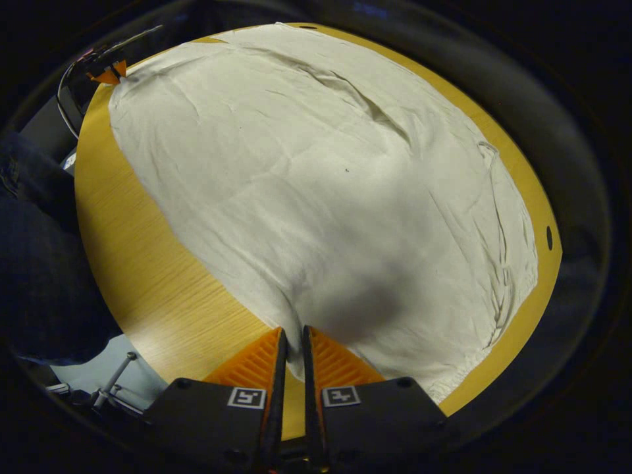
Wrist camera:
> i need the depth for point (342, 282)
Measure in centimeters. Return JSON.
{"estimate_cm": 14.7}
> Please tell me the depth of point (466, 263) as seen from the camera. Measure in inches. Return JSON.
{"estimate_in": 6.4}
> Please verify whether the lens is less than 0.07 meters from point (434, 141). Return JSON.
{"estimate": false}
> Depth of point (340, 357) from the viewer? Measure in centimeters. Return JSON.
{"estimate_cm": 9.0}
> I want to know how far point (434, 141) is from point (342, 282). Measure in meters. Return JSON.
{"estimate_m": 0.181}
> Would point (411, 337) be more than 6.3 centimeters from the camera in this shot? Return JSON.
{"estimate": true}
